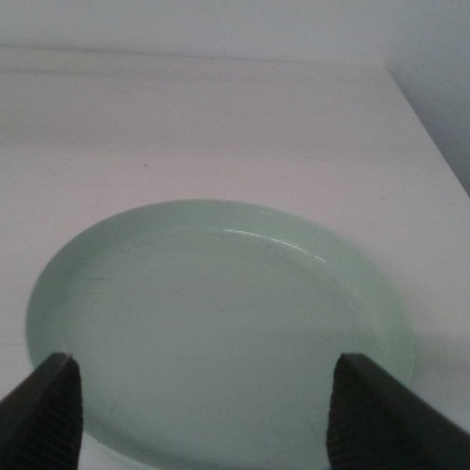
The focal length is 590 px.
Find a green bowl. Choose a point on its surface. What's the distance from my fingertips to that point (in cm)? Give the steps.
Where the fingertips would meet: at (212, 391), depth ≈ 11.9 cm
Green bowl: at (218, 328), depth ≈ 30.7 cm
Forward = object depth - fingertip depth = 30.7 - 11.9 = 18.8 cm
Right of the fingertips ≈ 1.4 cm
Down from the fingertips ≈ 1.8 cm
Distance = √(forward² + right² + down²) = √(18.8² + 1.4² + 1.8²) = 18.9 cm
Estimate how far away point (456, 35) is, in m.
0.579
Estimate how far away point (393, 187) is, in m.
0.426
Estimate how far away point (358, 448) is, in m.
0.104
